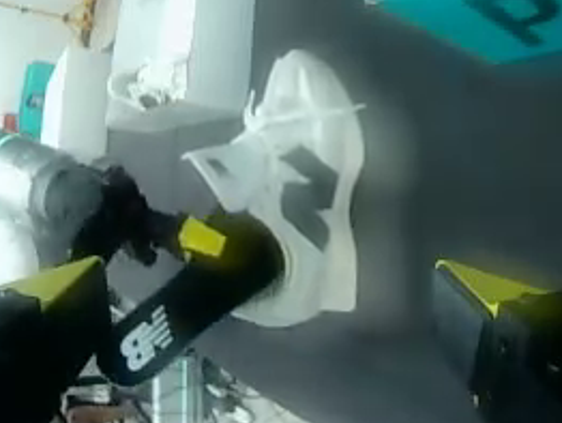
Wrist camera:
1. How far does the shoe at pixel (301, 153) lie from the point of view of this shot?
44.3 cm
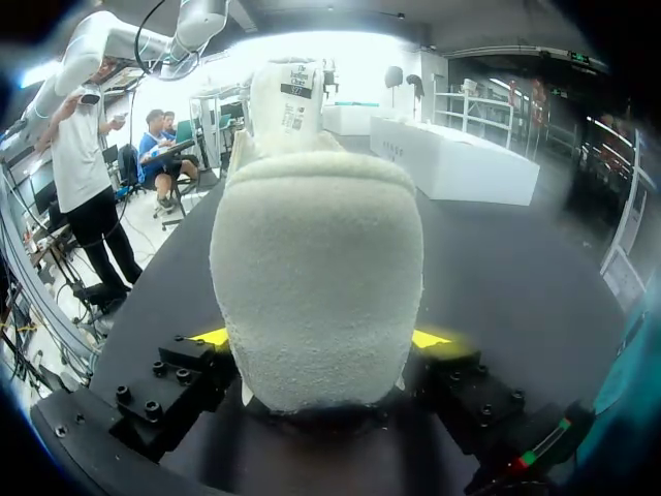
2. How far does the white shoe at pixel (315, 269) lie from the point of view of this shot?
5.4 cm
